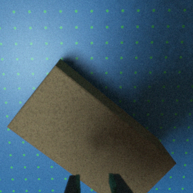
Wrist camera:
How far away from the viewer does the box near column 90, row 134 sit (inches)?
Looks like 6.9 inches.
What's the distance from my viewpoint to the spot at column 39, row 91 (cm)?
The camera is 16.7 centimetres from the spot at column 39, row 91.
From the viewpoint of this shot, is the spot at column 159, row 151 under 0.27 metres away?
yes
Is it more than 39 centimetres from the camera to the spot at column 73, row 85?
no
